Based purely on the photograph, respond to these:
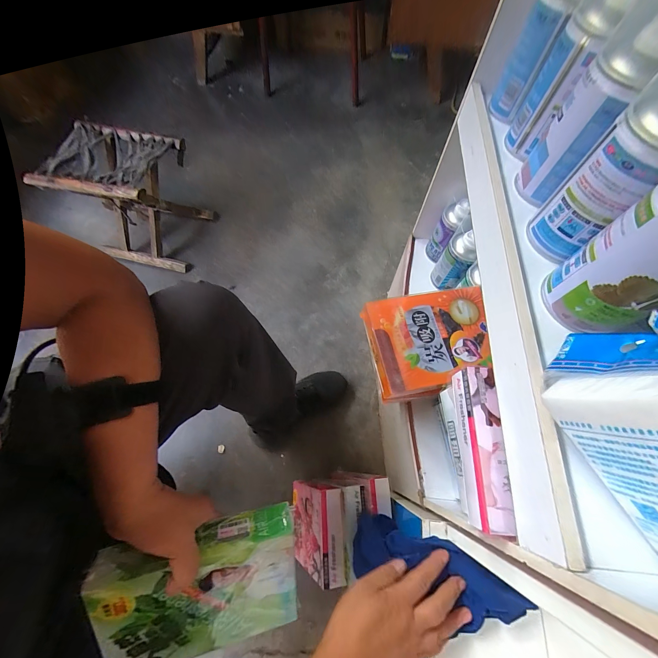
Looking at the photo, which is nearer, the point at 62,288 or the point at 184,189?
the point at 62,288

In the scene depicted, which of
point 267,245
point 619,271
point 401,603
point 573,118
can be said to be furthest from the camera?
point 267,245

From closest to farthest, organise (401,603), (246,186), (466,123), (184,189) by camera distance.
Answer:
(401,603)
(466,123)
(246,186)
(184,189)

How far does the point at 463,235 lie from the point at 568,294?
0.931 ft

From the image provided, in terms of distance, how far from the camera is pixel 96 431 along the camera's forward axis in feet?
0.794

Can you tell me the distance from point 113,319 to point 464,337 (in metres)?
0.404

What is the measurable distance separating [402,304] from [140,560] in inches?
15.66

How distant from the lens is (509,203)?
29.9cm

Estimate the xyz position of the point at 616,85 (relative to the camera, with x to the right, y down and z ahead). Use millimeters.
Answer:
(209, -177, 206)

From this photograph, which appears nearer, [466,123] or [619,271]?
[619,271]

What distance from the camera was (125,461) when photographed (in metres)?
0.249

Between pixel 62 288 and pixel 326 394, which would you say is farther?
pixel 326 394

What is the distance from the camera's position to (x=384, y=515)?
459mm

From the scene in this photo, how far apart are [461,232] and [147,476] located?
52.9cm

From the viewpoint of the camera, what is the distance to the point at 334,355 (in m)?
0.745

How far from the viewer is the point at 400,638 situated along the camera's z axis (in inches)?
10.55

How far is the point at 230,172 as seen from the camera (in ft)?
3.396

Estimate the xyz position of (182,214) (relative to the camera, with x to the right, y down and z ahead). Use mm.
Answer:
(-495, -388, 964)

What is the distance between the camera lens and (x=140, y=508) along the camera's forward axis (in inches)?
9.84

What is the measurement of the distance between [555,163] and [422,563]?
16.47 inches

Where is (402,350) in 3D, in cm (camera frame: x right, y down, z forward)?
(9.7, 2.9, 37.6)

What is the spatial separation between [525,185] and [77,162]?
3.170 ft

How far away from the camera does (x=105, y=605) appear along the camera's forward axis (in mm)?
243
